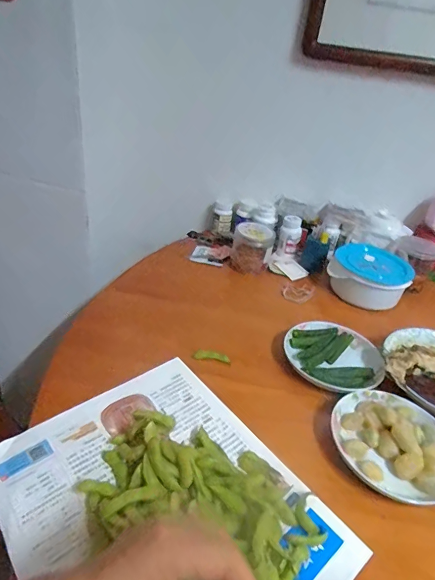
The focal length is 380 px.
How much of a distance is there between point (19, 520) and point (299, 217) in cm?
76.6

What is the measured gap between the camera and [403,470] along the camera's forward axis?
17.72 inches

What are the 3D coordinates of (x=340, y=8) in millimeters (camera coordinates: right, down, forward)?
(248, -566, 773)

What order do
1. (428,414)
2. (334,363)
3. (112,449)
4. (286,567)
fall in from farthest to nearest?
(334,363), (428,414), (112,449), (286,567)

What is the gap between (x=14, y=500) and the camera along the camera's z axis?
39.0 cm

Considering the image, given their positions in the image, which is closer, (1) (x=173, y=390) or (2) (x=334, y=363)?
(1) (x=173, y=390)

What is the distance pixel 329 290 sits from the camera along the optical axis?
81.9cm

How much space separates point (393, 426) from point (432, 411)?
0.080 meters

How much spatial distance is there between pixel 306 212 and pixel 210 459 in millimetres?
632

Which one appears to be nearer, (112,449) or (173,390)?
(112,449)

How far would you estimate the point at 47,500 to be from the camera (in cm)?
39.4

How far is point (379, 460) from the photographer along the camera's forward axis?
45.7 centimetres

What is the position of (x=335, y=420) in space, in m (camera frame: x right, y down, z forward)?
(0.152, 0.169, 0.496)

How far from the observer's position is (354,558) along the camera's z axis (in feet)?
1.238

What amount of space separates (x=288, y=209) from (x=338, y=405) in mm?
555

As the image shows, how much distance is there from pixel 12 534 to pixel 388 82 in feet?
3.584

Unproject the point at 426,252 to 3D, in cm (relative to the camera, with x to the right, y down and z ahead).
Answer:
(45.2, -8.0, 82.8)

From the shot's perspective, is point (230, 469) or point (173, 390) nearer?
point (230, 469)

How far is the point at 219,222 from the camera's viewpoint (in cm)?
96.5

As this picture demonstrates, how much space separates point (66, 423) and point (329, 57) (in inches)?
35.29

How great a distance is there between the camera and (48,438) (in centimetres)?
45.1

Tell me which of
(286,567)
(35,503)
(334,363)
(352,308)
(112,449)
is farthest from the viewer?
(352,308)

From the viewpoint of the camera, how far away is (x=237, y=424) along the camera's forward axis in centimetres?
49.2
